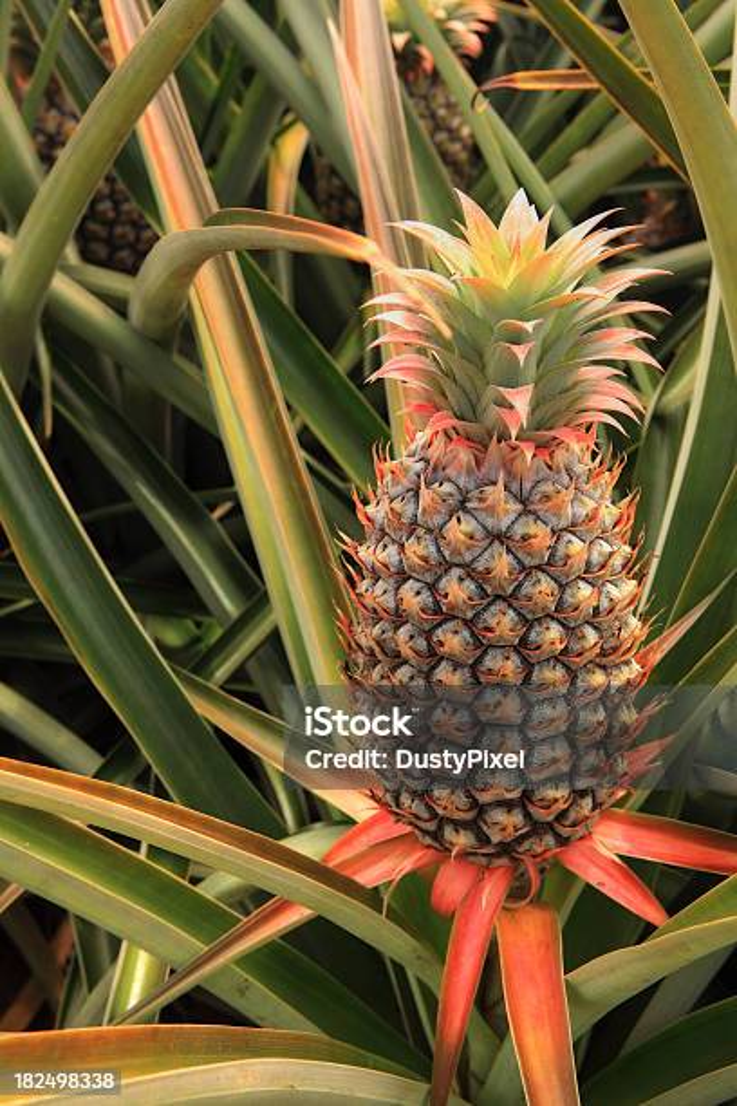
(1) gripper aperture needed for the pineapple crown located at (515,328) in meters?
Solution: 0.118 m
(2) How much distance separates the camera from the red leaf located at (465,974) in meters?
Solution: 0.765 m
